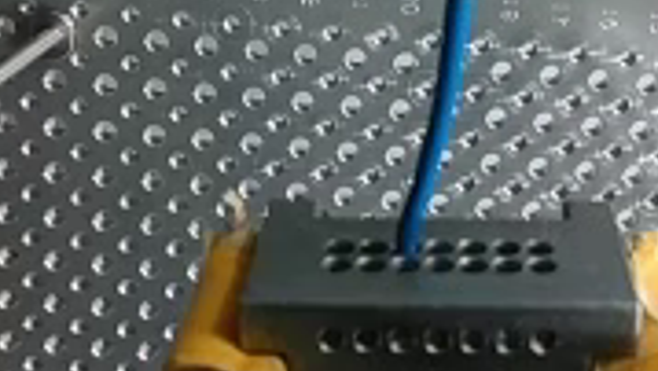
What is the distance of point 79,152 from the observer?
47.1 cm

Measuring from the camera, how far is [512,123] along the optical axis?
0.450 m

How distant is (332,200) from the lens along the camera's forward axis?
1.537 feet

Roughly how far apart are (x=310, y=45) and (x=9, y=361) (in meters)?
0.197

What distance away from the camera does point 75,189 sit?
475 mm

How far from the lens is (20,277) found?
49.1 cm

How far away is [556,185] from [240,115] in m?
0.135

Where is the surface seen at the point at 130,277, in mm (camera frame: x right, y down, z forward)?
(-85, 39, 488)

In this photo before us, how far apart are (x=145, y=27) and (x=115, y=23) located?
1.2 centimetres

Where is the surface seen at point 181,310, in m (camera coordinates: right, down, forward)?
(-0.063, 0.054, 0.493)

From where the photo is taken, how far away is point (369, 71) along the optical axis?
447 millimetres

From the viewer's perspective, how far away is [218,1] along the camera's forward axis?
441mm

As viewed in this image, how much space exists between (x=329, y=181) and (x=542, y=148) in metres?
0.090

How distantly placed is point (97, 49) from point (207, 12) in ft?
0.155

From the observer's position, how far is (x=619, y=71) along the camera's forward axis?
0.438 meters

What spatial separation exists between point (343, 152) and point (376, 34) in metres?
0.052

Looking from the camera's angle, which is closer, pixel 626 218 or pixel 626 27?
pixel 626 27

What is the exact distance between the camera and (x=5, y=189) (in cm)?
47.7

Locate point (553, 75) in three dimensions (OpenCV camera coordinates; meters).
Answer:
(0.092, -0.045, 0.445)
